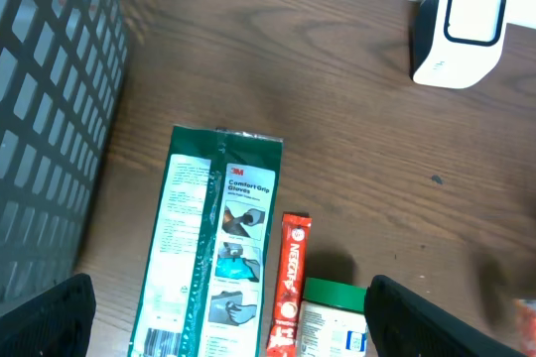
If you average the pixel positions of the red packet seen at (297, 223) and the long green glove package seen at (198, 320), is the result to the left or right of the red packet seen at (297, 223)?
left
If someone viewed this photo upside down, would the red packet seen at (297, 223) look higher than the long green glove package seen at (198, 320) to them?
no
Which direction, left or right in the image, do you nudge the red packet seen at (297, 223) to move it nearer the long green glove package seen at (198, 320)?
left
